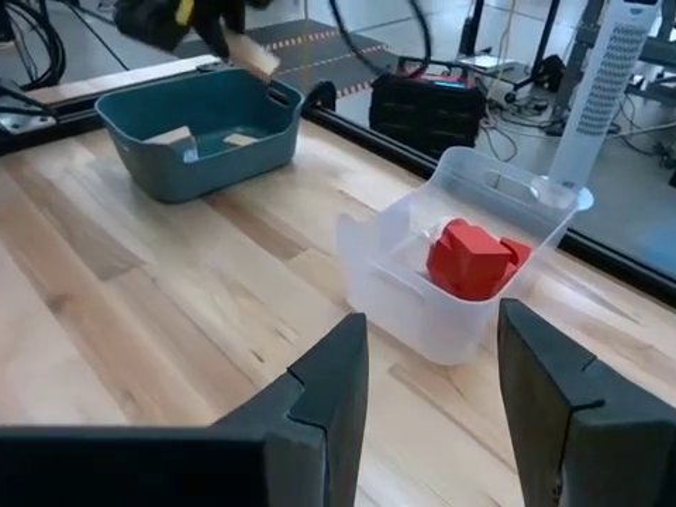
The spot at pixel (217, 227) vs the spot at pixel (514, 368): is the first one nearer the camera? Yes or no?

no

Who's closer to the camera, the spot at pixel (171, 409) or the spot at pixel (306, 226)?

the spot at pixel (171, 409)

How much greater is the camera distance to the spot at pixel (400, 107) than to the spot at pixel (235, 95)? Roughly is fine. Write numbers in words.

one hundred fifty-five centimetres

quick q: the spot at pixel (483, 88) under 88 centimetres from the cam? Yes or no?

no

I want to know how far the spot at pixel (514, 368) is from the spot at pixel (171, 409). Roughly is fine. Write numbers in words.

twenty-nine centimetres

